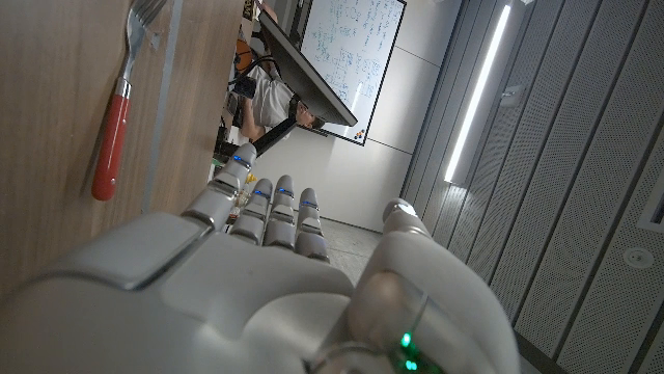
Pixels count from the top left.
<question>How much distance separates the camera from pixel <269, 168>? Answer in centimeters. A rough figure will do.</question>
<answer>Approximately 222 cm.</answer>
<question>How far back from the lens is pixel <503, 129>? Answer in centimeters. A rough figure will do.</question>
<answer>154 cm or so.</answer>
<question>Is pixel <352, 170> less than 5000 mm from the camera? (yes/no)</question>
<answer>yes</answer>
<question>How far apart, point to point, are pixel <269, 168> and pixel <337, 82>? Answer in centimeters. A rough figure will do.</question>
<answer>Around 96 cm.</answer>
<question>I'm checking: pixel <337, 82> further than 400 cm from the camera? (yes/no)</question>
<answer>no</answer>
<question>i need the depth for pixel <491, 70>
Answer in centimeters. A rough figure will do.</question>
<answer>I'd say 162 cm.</answer>
